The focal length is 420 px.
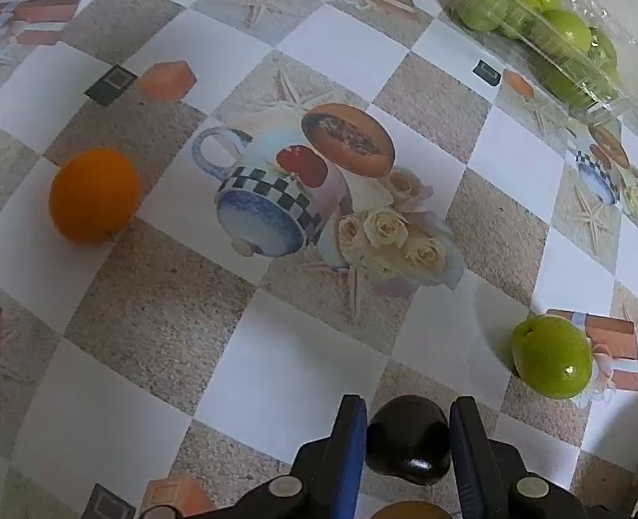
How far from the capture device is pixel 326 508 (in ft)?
0.226

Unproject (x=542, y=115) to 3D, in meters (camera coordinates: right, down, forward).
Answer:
(0.159, -0.111, 0.266)

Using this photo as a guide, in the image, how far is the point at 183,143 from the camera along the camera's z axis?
0.191 metres

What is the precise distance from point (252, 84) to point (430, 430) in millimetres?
187

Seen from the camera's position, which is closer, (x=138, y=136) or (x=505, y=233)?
(x=138, y=136)

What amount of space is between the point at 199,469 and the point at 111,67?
0.203 meters

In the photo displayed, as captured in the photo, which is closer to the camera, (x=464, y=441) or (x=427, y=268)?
(x=464, y=441)

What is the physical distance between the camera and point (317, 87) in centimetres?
22.0

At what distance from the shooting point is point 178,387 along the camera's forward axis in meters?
0.157

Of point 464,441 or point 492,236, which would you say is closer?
point 464,441

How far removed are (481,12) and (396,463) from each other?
306 mm

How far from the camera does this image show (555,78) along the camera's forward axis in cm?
27.3

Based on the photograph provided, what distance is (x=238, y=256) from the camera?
18.1 cm

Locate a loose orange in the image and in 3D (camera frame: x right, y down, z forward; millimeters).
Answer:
[93, 197], at (-86, -24, 141)

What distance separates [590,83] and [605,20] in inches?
4.69

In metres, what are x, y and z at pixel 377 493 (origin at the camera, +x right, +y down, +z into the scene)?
(0.022, 0.100, 0.159)

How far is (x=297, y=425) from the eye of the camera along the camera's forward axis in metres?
0.163

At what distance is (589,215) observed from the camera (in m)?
0.245
